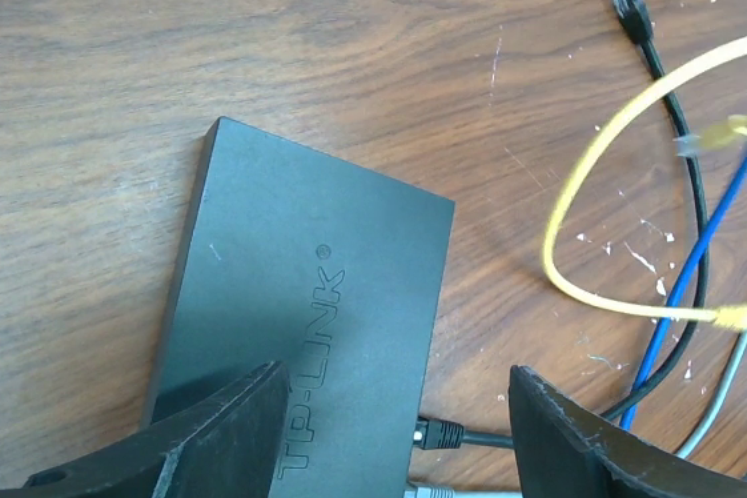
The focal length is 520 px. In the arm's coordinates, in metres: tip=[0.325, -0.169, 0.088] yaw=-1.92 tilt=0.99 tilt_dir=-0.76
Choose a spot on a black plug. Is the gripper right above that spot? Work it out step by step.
Black plug: pixel (631, 11)
Spot straight below the gripper: (329, 358)
Offset right in the image ≈ 0.199 m
Offset up in the image ≈ 0.200 m
Image right, in the arm's axes = (cos(yaw), sin(yaw)) = (cos(-1.92), sin(-1.92)) = (-0.342, -0.940)
Image up, in the arm's axes = (-sin(yaw), cos(yaw)) = (0.940, -0.342)
Move = offset right × image right + offset up × image up = 0.199 × (-0.342, -0.940) + 0.200 × (0.940, -0.342) = (0.120, -0.255) m
New position = tip + move = (0.325, -0.169) + (0.120, -0.255) = (0.445, -0.424) m
Length of the move = √(0.120² + (-0.255)²) = 0.282 m
Lined up (within 0.02 m)? 0.282 ≥ 0.02, so no
